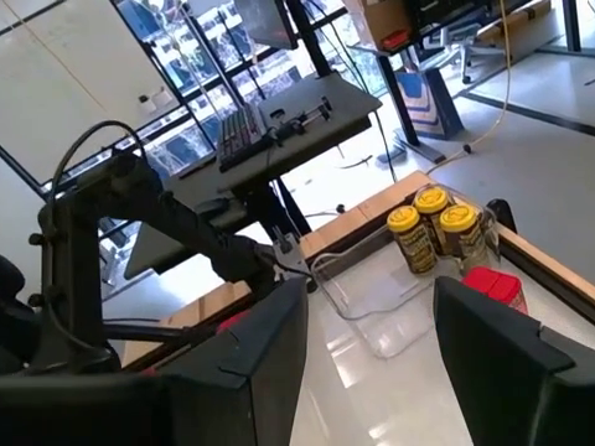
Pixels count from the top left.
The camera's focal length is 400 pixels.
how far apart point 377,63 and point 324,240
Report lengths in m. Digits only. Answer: 2.16
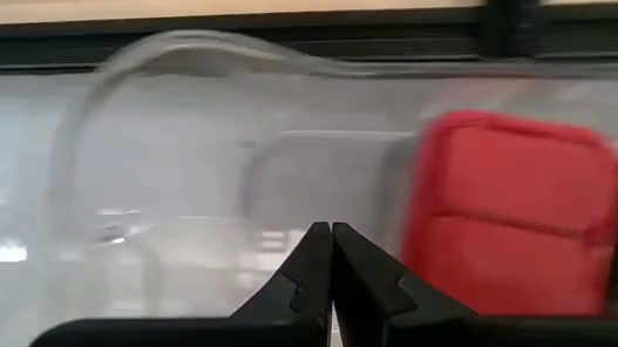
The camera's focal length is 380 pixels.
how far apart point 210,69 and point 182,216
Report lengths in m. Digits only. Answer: 0.08
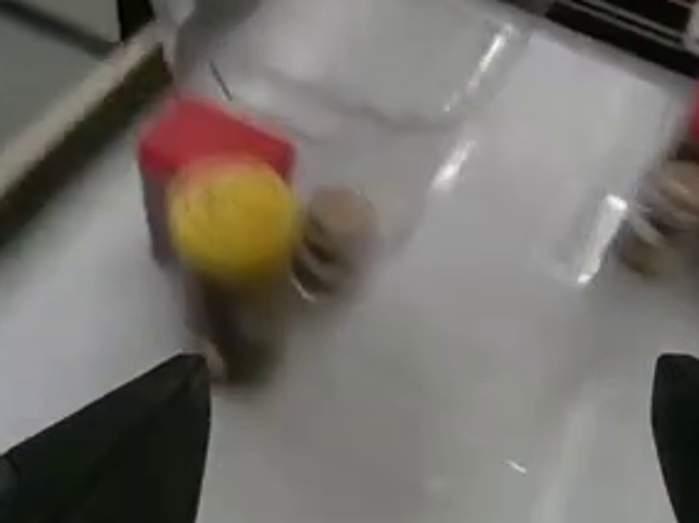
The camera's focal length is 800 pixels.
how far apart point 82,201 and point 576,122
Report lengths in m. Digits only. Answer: 0.31
